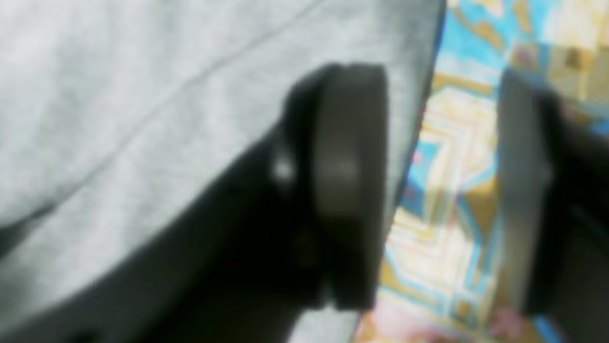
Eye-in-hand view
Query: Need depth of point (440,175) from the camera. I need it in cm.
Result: 21.3 cm
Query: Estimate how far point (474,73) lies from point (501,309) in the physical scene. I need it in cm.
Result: 8.8 cm
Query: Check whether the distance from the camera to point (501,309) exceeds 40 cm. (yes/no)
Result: No
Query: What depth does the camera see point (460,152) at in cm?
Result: 21.0 cm
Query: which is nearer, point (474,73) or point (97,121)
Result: Point (474,73)
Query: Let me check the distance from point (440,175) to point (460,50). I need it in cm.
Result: 4.9 cm
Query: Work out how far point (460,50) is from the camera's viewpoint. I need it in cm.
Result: 21.2 cm
